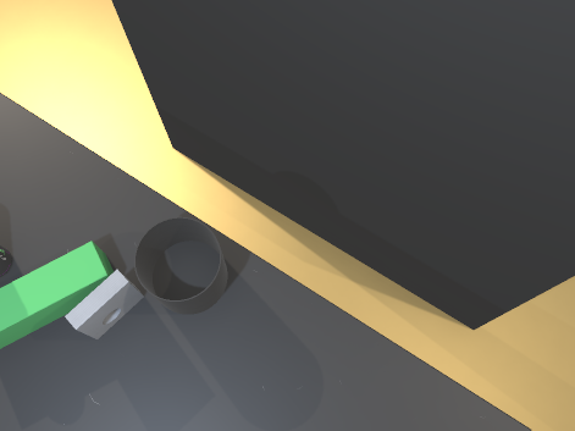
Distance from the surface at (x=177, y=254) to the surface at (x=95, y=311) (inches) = 6
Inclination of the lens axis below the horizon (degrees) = 70
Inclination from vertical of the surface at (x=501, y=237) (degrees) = 0
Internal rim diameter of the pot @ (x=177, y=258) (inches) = 5
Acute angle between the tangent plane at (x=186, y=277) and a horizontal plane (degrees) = 0
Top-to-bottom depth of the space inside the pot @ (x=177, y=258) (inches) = 4
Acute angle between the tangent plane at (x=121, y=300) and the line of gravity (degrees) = 0
